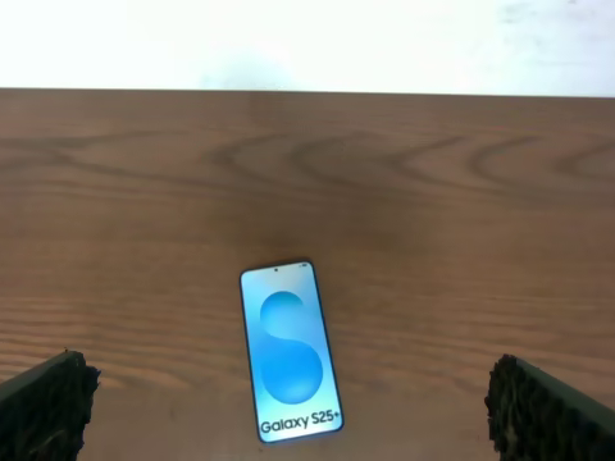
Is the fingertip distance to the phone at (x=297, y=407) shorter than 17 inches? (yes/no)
yes
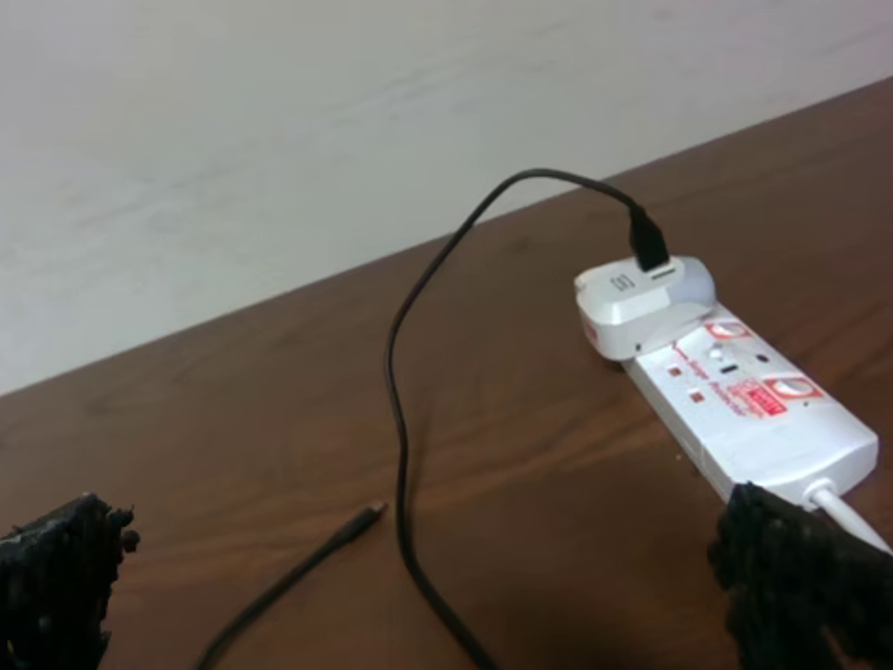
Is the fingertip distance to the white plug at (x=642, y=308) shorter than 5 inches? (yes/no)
no
